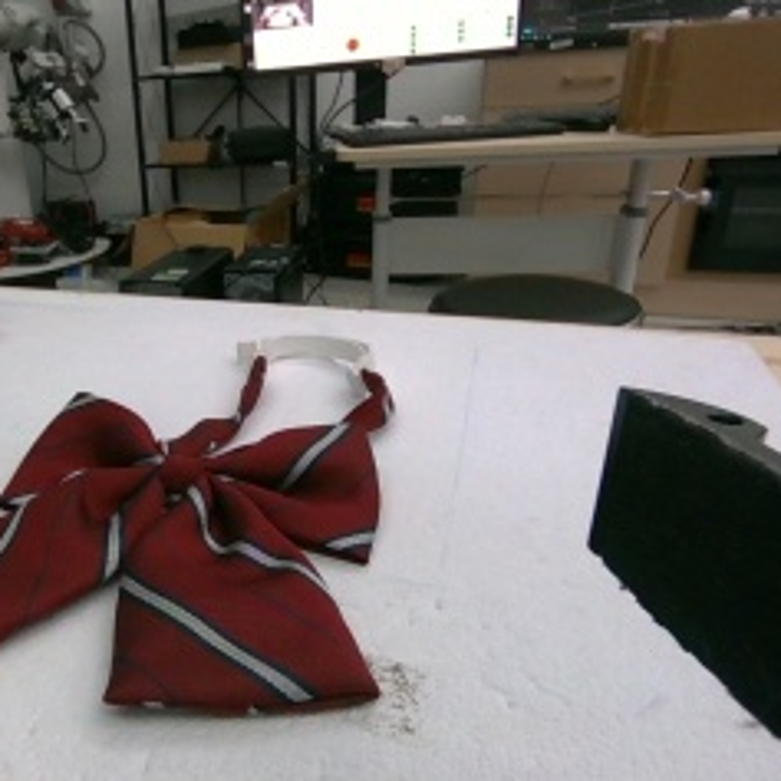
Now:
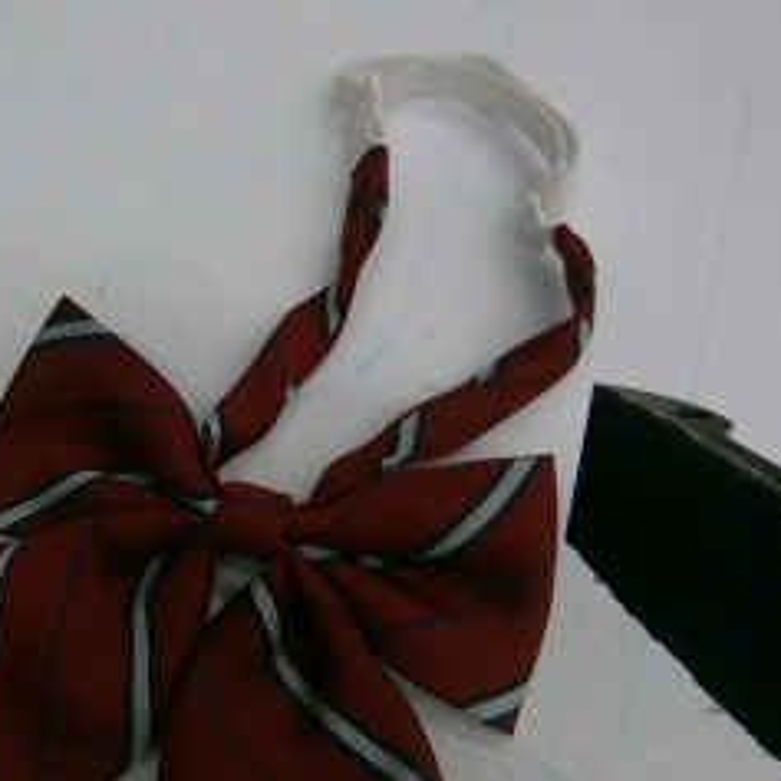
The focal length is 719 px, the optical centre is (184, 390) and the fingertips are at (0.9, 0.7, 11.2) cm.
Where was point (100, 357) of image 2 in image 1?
[97, 409]
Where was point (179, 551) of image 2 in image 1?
[141, 488]
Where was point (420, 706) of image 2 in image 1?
[306, 559]
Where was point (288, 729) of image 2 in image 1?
[212, 555]
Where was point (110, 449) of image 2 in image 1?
[100, 457]
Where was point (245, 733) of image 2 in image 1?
[183, 554]
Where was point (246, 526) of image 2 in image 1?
[180, 465]
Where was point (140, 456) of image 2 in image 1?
[119, 452]
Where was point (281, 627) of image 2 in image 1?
[207, 511]
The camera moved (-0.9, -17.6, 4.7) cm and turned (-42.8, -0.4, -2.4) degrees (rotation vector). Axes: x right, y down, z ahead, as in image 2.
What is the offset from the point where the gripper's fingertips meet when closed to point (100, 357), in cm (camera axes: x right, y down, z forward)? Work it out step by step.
In image 1: (97, 409)
Lens distortion: small
Corrected for the turn = (97, 409) rotated by (42.8, 0.4, 2.4) degrees = (88, -247)
Shift in y = -247 - 357 = -604 px
Pixels from centre = -247 - 390 = -637 px
Depth = (focal length × move down - pixels from centre × move ahead) / shift = (719 × (-17.6) - (-637) × 4.7) / (-604) = (-12654.4 - (-2993.9)) / (-604) = -9660.5 / (-604) = 16.0 cm
Right of the camera = (x - centre x) × depth / focal length = (100 - 184) × 16.0 / 719 = -1.9 cm
Down from the camera = (y - centre y) × depth / focal length = (357 - 390) × 16.0 / 719 = -0.7 cm
Offset = (right, down, depth) - fingertips = (-1.9, -0.7, 16.0) - (0.9, 0.7, 11.2) = (-2.8, -1.4, 4.8) cm
Between the fingers? no
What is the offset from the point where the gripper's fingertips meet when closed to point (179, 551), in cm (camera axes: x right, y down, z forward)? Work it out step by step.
In image 1: (141, 488)
Lens distortion: small
Corrected for the turn = (141, 488) rotated by (42.8, 0.4, 2.4) degrees = (146, -116)
Shift in y = -116 - 551 = -667 px
Pixels from centre = -116 - 390 = -506 px
Depth = (focal length × move down - pixels from centre × move ahead) / shift = (719 × (-17.6) - (-506) × 4.7) / (-667) = (-12654.4 - (-2378.2)) / (-667) = -10276.2 / (-667) = 15.4 cm
Right of the camera = (x - centre x) × depth / focal length = (179 - 184) × 15.4 / 719 = -0.1 cm
Down from the camera = (y - centre y) × depth / focal length = (551 - 390) × 15.4 / 719 = 3.4 cm
Offset = (right, down, depth) - fingertips = (-0.1, 3.4, 15.4) - (0.9, 0.7, 11.2) = (-1.0, 2.7, 4.2) cm
Between the fingers? no
